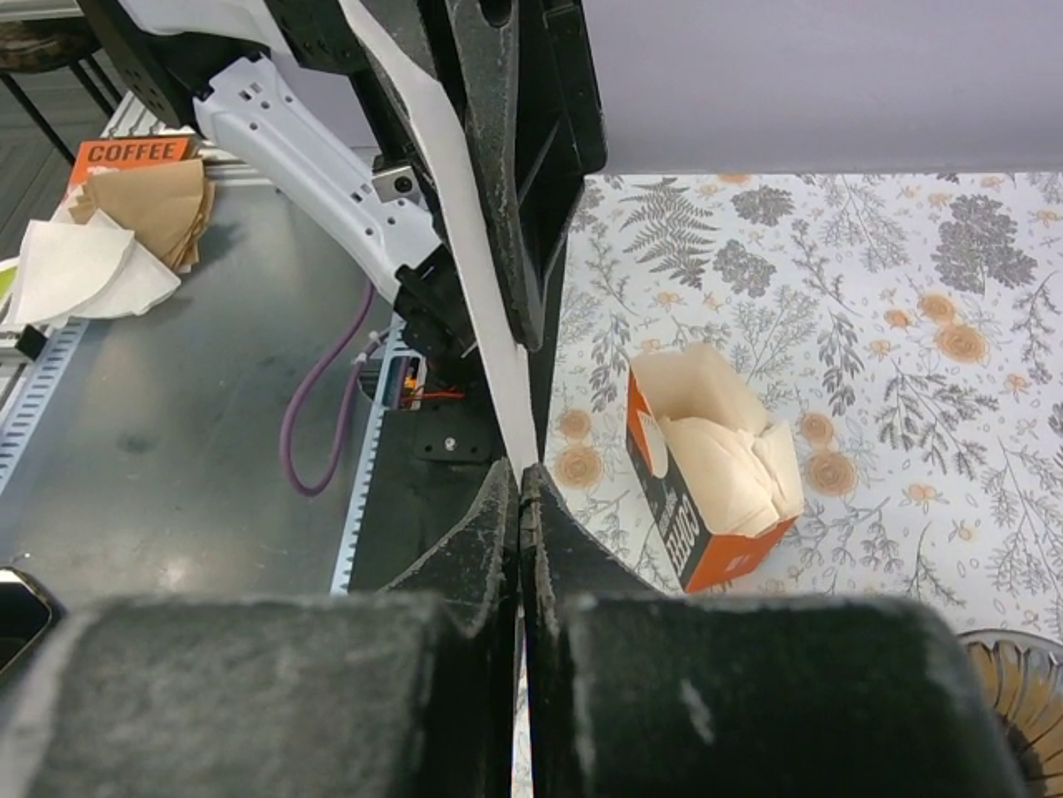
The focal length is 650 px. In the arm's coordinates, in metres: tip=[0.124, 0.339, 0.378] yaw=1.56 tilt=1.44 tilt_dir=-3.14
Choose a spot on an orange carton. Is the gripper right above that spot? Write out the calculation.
Orange carton: at (715, 461)
Going straight down, the gripper lands at: (568, 697)
Gap right in the picture ≈ 0.106 m
Gap up in the picture ≈ 0.129 m
Picture right, in the arm's axes = (cos(yaw), sin(yaw)) = (cos(1.56), sin(1.56)) = (0.011, 1.000)
Picture up, in the arm's axes = (-sin(yaw), cos(yaw)) = (-1.000, 0.011)
Move = gap right × picture right + gap up × picture up = 0.106 × (0.011, 1.000) + 0.129 × (-1.000, 0.011) = (-0.128, 0.107) m
Goal = tip + move = (0.124, 0.339) + (-0.128, 0.107) = (-0.004, 0.446) m
Distance to move = √((-0.128)² + 0.107²) = 0.167 m
Lined up (within 0.02 m)? 0.167 ≥ 0.02, so no
